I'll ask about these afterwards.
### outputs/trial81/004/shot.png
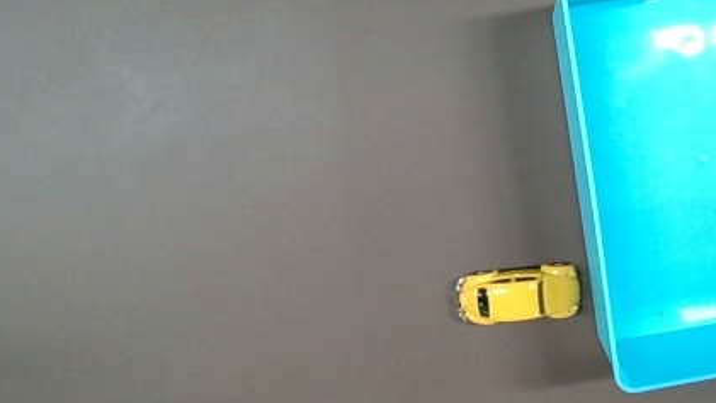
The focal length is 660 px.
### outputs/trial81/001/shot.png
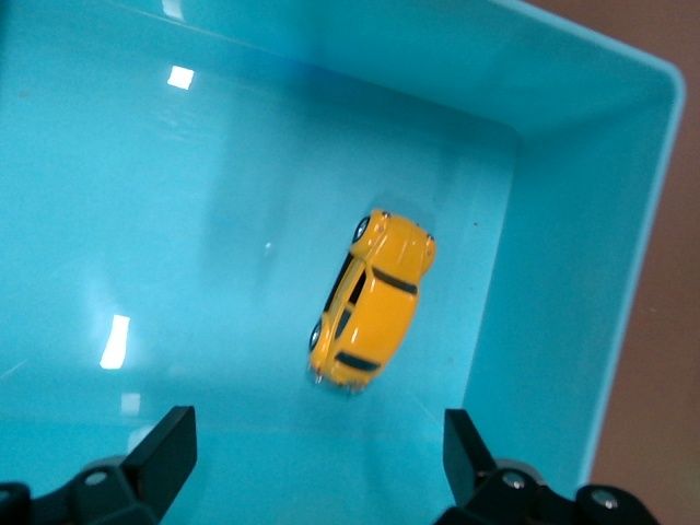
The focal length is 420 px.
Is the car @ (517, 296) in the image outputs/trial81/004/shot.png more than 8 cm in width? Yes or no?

no

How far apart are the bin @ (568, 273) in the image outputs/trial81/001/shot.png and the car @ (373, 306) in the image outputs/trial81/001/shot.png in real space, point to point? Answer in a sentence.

In the real scene, the bin @ (568, 273) in the image outputs/trial81/001/shot.png and the car @ (373, 306) in the image outputs/trial81/001/shot.png are separated by 11.0 cm, point to point.

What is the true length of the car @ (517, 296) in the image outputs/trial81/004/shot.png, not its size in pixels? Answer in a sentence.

Taking its longest dimension, the car @ (517, 296) in the image outputs/trial81/004/shot.png measures about 11.0 cm.

